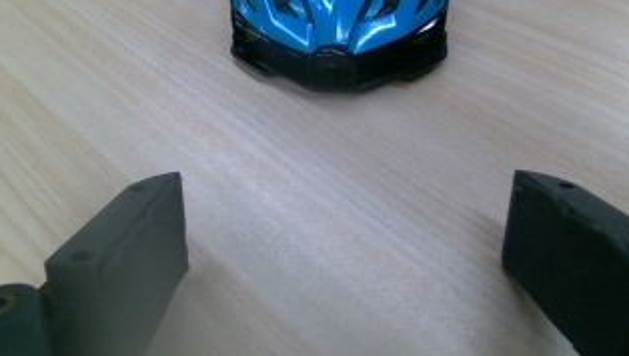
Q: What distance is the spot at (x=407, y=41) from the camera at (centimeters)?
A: 12.3 centimeters.
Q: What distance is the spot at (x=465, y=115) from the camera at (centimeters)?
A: 12.4 centimeters.
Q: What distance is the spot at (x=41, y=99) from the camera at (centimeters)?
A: 13.7 centimeters.
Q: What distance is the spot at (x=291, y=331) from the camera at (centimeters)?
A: 9.8 centimeters.
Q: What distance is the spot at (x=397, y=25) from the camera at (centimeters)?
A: 12.1 centimeters.
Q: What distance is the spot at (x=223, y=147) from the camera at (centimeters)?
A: 12.3 centimeters.
